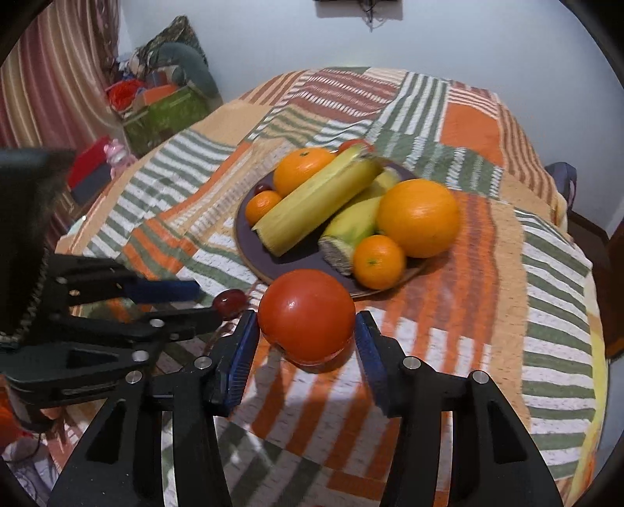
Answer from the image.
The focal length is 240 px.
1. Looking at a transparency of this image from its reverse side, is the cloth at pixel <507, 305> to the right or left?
left
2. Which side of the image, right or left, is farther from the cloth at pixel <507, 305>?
left
